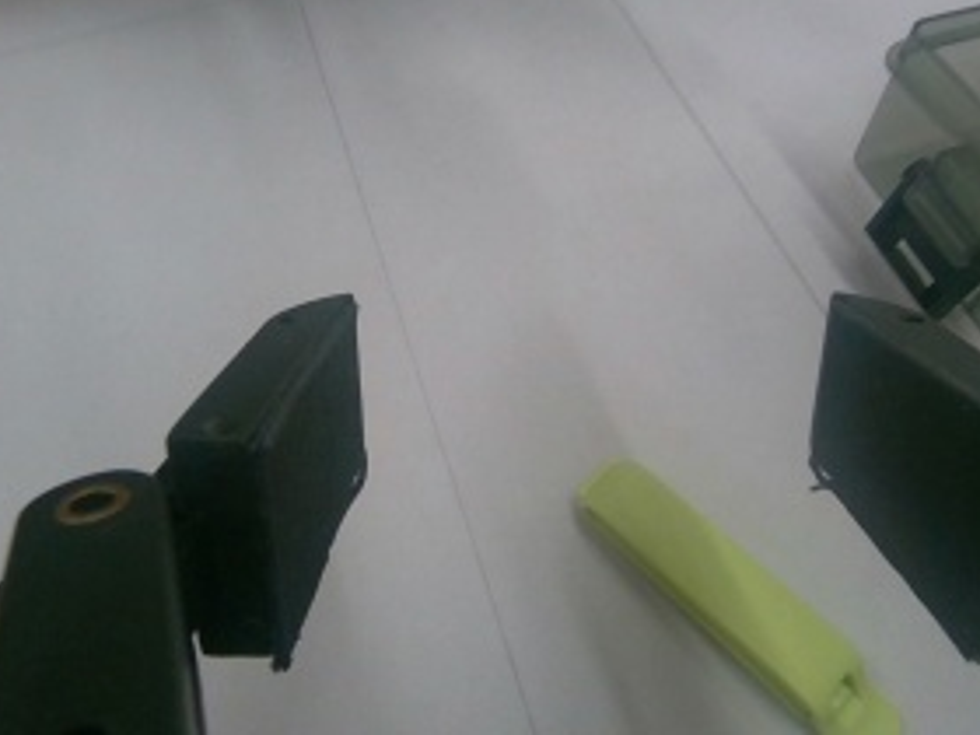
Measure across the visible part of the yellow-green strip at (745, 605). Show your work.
Actual span ≈ 1.5 cm
Edges: (715, 639), (775, 574)
Span in pixels = √((775 − 715)² + (639 − 574)²) = 88 px
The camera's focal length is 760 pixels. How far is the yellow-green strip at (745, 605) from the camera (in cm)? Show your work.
Distance from the camera = focal length × actual span ÷ span in pixels = 760 × 1.5 ÷ 88 = 13.0 cm
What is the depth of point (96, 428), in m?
0.164
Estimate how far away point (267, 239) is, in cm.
18.9
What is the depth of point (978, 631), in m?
0.072
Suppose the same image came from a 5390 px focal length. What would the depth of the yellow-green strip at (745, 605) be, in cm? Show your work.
Distance from the camera = focal length × actual span ÷ span in pixels = 5390 × 1.5 ÷ 88 = 91.9 cm
